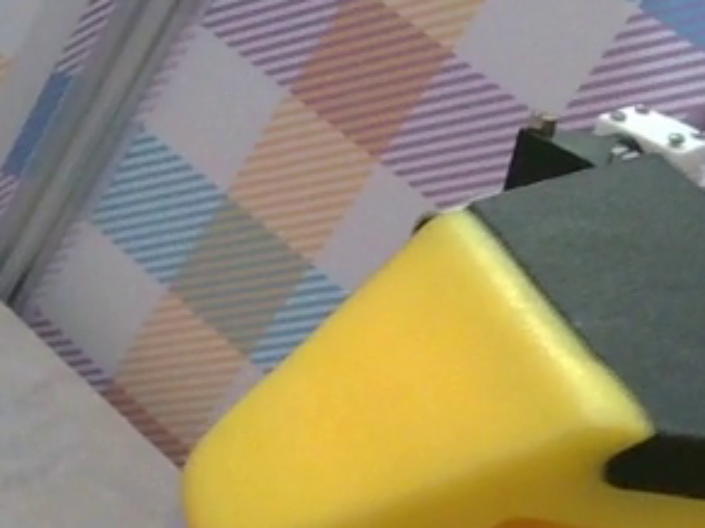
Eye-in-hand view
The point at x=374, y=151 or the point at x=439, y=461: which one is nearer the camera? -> The point at x=439, y=461
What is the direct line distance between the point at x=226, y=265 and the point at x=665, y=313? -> 26.0 inches
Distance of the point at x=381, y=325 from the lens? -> 3.3 inches
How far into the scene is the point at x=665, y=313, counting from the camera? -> 3.1 inches
